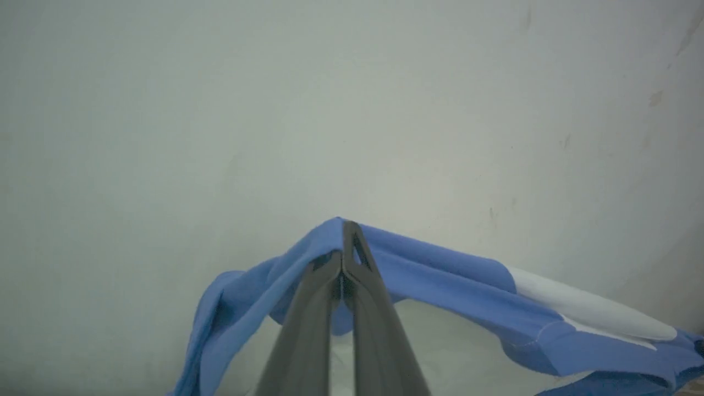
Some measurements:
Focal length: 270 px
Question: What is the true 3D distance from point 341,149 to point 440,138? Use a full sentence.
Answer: The vector from point 341,149 to point 440,138 has a length of 9.7 cm.

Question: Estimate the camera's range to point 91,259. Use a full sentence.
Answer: The distance from the camera to point 91,259 comes out to 23.0 cm.

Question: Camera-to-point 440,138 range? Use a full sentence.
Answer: Point 440,138 appears at a camera distance of 24.1 cm.

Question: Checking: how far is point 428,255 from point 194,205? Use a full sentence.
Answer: A string stretched from point 428,255 to point 194,205 would measure 18.0 cm.

